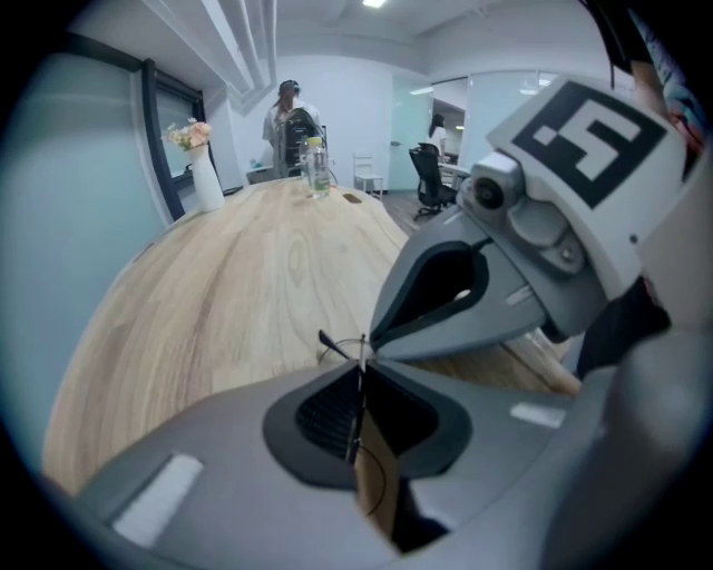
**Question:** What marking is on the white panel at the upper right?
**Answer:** It has a black square with a blocky white shape inside it, like a printed tag marker.

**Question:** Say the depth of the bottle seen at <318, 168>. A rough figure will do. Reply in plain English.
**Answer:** 430 millimetres or so.

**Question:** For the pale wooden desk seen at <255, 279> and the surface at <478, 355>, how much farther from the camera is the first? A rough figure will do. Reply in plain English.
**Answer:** Close to 75 millimetres.

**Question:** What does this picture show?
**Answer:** A fisheye view from a gripper shows grey jaws holding a thin dark item over a wooden table in an office, with people in the background.

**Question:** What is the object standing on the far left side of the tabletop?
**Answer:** A white vase of flowers

